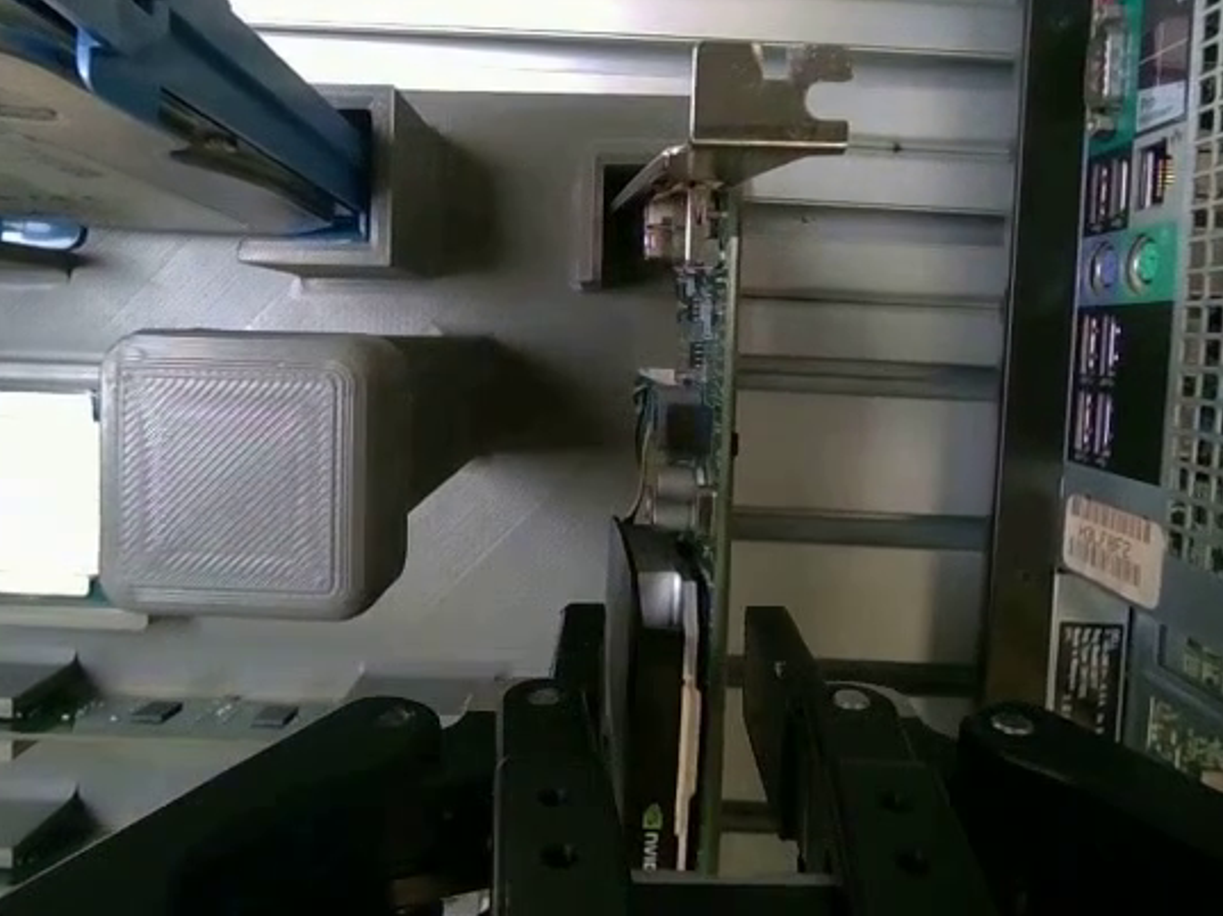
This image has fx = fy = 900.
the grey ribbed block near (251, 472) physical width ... 3.0cm
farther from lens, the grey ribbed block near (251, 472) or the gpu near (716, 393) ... The gpu
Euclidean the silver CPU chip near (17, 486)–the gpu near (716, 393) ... 17.5cm
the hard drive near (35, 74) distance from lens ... 9.8cm
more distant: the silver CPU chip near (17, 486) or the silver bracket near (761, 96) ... The silver CPU chip
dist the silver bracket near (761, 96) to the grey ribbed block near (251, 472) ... 6.9cm
